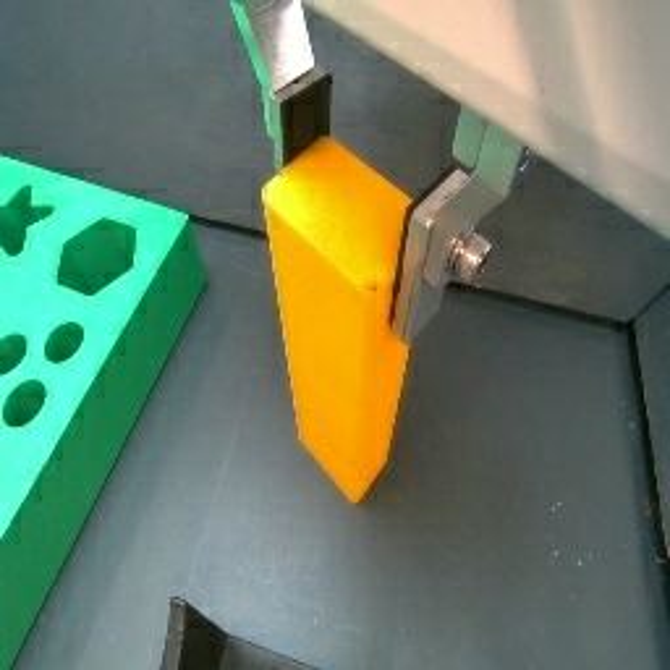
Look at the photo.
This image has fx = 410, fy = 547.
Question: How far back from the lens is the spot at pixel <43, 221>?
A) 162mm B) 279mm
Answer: B)

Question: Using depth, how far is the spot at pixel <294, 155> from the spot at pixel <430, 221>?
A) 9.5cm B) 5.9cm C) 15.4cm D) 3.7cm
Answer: B)

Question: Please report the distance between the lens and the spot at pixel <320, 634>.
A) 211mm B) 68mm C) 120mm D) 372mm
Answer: A)

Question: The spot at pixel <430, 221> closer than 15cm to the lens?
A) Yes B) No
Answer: A)

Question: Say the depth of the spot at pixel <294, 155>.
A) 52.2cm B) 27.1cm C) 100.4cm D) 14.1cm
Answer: D)

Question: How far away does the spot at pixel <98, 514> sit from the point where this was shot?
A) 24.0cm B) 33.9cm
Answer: A)

